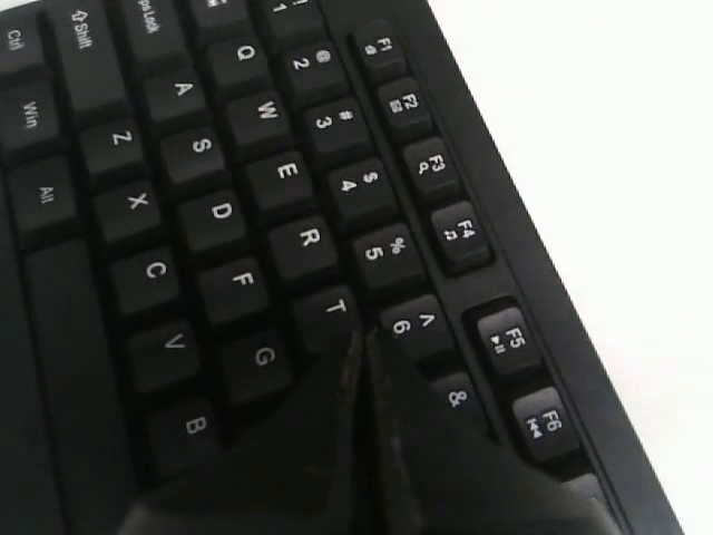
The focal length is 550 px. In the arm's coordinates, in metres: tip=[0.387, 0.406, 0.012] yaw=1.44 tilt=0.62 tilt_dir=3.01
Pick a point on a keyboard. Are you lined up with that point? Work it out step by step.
Keyboard: pixel (202, 146)
Spot straight below the gripper: (362, 399)
Error right in the image ≈ -0.041 m
Error up in the image ≈ 0.062 m
Image right, in the arm's axes = (cos(yaw), sin(yaw)) = (cos(1.44), sin(1.44)) = (0.130, 0.991)
Image up, in the arm's axes = (-sin(yaw), cos(yaw)) = (-0.991, 0.130)
Move = error right × image right + error up × image up = -0.041 × (0.130, 0.991) + 0.062 × (-0.991, 0.130) = (-0.067, -0.033) m
Goal = tip + move = (0.387, 0.406) + (-0.067, -0.033) = (0.320, 0.373) m
Length of the move = √((-0.067)² + (-0.033)²) = 0.075 m
Lined up (within 0.02 m)? 0.075 ≥ 0.02, so no
